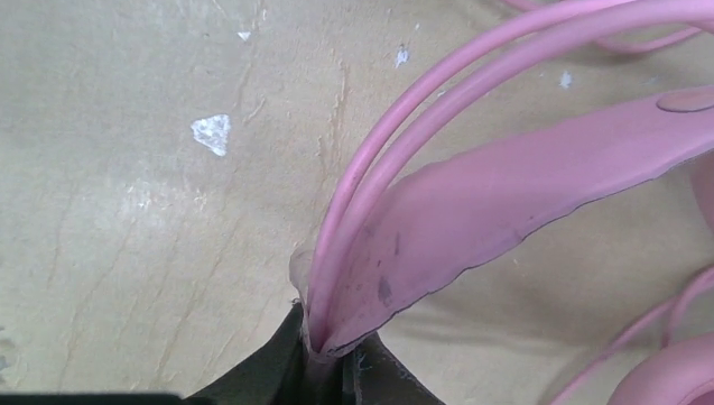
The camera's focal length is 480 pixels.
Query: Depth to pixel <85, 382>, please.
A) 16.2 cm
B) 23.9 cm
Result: B
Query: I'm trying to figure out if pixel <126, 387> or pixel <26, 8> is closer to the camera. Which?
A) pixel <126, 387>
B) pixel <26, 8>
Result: B
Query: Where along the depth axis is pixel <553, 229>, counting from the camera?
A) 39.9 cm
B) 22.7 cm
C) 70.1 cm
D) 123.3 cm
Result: B
